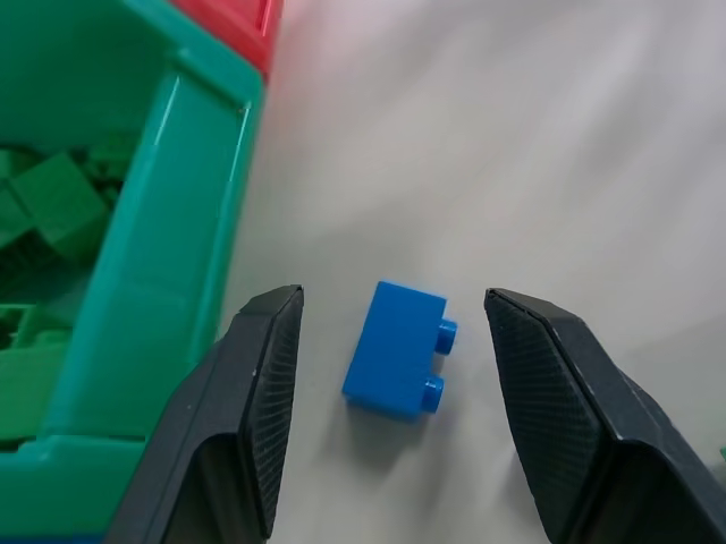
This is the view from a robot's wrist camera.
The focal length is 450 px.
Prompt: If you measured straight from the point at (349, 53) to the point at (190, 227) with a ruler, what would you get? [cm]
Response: 12.2 centimeters

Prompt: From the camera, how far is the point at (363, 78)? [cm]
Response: 17.7 centimeters

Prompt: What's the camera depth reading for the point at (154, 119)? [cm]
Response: 10.1 centimeters

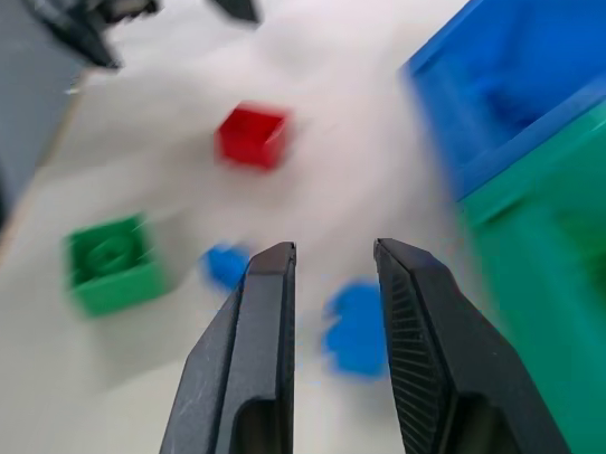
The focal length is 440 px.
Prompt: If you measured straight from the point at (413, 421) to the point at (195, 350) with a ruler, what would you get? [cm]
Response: 3.7 centimeters

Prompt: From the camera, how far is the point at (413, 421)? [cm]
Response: 7.3 centimeters

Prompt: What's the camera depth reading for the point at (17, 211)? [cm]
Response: 21.8 centimeters

